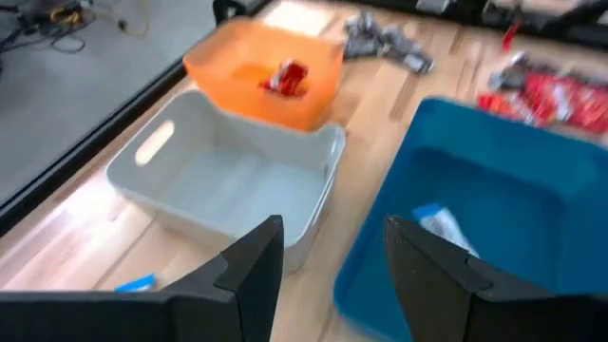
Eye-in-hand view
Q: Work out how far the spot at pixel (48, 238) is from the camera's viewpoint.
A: 12.7 inches
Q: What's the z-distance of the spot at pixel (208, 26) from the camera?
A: 89.5 inches
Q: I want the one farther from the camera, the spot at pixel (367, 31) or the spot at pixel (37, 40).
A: the spot at pixel (37, 40)
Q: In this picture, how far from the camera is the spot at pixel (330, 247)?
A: 12.1 inches
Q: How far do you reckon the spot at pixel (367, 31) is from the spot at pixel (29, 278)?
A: 21.9 inches
